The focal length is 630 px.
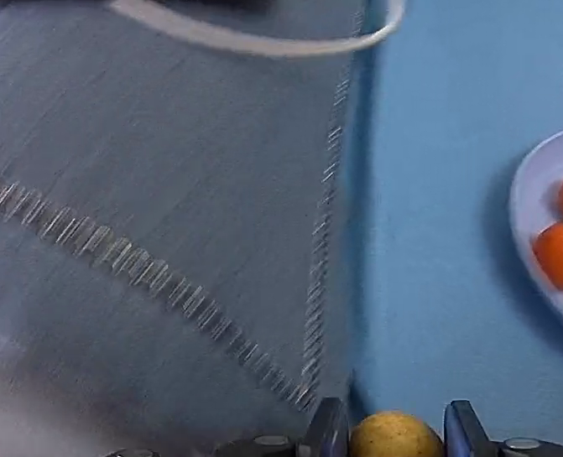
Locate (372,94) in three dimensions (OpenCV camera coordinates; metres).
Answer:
(0.062, -0.095, 0.429)

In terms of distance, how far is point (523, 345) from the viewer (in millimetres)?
313

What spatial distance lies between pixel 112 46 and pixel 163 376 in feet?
0.41

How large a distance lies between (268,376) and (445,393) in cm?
12.3

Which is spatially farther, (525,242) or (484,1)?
(484,1)

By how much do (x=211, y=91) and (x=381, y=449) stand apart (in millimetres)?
149

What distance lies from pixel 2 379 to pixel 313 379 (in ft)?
0.41

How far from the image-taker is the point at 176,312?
7.18 inches

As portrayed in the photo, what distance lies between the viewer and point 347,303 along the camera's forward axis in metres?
0.31

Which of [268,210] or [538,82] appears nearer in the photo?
[268,210]

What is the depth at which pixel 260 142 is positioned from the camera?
0.24 meters

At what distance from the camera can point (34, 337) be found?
0.514 ft

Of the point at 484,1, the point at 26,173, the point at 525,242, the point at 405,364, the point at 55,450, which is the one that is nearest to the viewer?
the point at 26,173

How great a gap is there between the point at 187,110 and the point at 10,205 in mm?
74

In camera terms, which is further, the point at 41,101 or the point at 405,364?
the point at 405,364

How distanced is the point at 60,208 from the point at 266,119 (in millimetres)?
94

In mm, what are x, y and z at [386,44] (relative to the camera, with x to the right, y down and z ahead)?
(79, -146, 474)

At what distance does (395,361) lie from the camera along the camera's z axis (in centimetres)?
30.1

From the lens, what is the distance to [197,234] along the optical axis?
0.658 ft

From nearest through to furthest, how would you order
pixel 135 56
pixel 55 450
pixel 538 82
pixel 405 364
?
1. pixel 55 450
2. pixel 135 56
3. pixel 405 364
4. pixel 538 82

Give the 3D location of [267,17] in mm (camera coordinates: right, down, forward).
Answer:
(-9, -91, 261)

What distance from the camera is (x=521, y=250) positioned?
325 millimetres

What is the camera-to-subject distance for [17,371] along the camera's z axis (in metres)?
0.16
